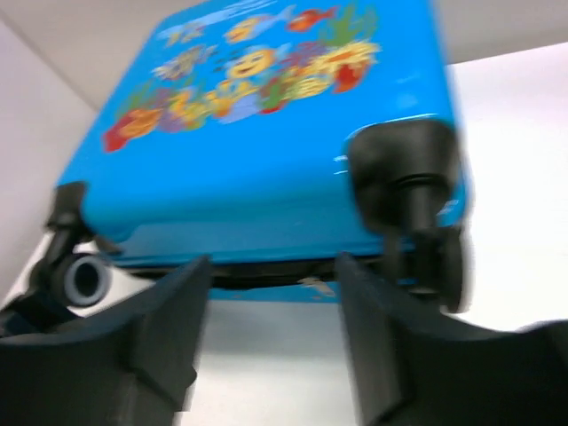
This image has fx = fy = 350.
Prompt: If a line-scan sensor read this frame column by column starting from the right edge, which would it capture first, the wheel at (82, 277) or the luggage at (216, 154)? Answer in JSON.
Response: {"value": "the luggage"}

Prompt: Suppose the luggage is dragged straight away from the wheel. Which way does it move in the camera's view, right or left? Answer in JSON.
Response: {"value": "right"}

